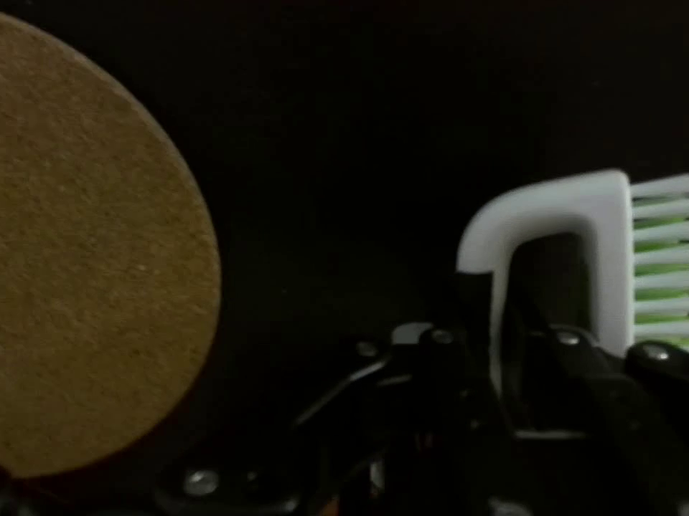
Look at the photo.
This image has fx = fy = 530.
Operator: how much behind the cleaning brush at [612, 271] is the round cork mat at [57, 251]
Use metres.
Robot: 0.059
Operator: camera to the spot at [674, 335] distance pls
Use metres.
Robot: 0.147
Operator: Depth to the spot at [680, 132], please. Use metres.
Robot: 0.189
